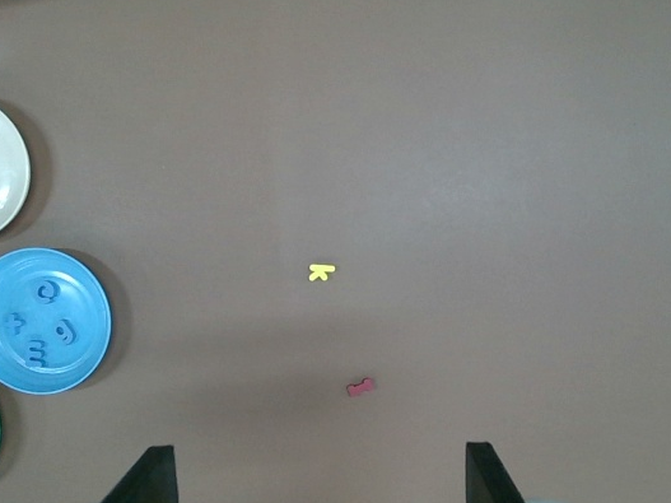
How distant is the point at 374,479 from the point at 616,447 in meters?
0.331

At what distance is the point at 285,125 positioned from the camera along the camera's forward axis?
0.664 m

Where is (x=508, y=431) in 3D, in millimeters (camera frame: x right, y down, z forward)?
(235, 244, 648)

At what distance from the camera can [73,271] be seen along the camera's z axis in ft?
2.218

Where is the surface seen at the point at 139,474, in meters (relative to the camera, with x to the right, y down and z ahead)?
(-0.051, 0.058, 0.127)

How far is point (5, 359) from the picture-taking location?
684 millimetres

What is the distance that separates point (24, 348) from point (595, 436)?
0.792 m

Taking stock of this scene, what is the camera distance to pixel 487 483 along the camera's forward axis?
11.8 cm

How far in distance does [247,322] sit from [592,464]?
507 millimetres

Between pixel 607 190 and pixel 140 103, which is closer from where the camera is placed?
pixel 607 190

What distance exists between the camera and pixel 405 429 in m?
0.658

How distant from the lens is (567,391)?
64.2 centimetres

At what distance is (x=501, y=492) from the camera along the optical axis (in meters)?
0.113

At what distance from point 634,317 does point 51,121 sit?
0.830 meters

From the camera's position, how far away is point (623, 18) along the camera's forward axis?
0.630m

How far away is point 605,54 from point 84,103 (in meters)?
0.693

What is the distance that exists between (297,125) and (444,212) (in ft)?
0.744

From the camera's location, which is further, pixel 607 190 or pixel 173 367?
pixel 173 367

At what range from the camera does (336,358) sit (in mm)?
664

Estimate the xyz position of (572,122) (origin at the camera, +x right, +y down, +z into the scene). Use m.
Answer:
(0.309, -0.168, 0.637)
